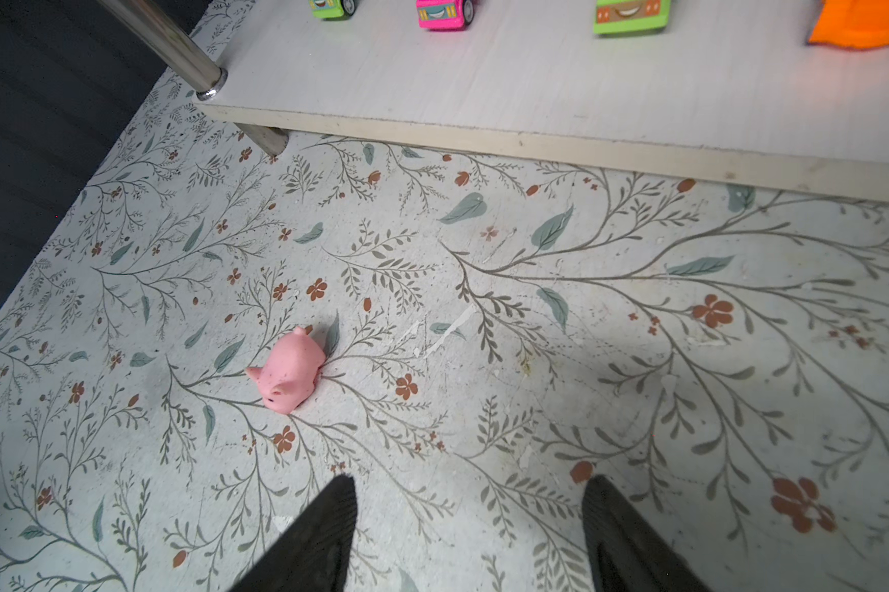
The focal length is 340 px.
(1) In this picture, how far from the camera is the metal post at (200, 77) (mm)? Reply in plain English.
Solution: About 261 millimeters.
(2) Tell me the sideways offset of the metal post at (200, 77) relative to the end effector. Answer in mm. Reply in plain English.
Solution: Something like 202 millimeters left.
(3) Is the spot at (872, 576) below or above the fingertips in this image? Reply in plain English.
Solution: The spot at (872, 576) appears below the fingertips in the image.
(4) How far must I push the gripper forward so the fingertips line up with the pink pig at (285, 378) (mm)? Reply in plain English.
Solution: Still 101 millimeters.
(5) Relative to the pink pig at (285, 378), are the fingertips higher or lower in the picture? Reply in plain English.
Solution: The fingertips are lower in the picture.
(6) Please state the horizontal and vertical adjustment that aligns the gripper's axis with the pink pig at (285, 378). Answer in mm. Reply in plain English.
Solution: It's 107 millimeters left and 44 millimeters down.
